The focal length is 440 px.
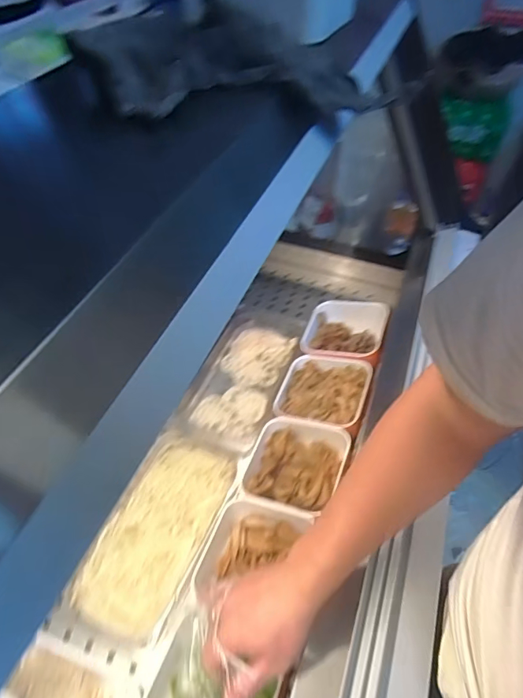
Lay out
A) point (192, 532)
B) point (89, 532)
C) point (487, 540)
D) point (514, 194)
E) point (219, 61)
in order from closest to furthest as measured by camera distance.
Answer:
point (89, 532)
point (219, 61)
point (487, 540)
point (192, 532)
point (514, 194)

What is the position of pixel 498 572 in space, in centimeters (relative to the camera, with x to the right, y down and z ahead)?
(19.0, 17.8, 35.4)

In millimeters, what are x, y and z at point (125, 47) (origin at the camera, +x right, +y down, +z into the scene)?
(-101, -225, 331)

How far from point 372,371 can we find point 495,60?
132.9 cm

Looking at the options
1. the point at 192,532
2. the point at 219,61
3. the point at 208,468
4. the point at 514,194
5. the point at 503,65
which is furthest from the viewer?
the point at 514,194

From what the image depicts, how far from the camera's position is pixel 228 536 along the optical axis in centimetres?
66.4

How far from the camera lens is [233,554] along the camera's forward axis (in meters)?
0.648

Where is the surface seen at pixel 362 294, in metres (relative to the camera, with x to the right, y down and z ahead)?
(0.248, -0.134, 1.088)

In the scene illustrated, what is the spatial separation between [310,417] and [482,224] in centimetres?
131.2

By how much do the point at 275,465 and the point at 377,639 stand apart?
30.8cm

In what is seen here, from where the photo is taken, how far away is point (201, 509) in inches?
27.71

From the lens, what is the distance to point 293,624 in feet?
1.427

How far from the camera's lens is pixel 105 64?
305mm

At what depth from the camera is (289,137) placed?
0.372m

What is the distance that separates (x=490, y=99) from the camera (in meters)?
1.506

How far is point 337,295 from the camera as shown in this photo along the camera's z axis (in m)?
1.092

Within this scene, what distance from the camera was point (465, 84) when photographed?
4.826 ft

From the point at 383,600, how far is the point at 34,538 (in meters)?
0.421

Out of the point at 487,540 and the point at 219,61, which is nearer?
the point at 219,61

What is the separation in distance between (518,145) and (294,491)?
1552 mm

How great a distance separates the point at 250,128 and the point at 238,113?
0.016 m

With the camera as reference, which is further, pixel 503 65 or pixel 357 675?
pixel 503 65

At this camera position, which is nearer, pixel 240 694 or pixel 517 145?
pixel 240 694
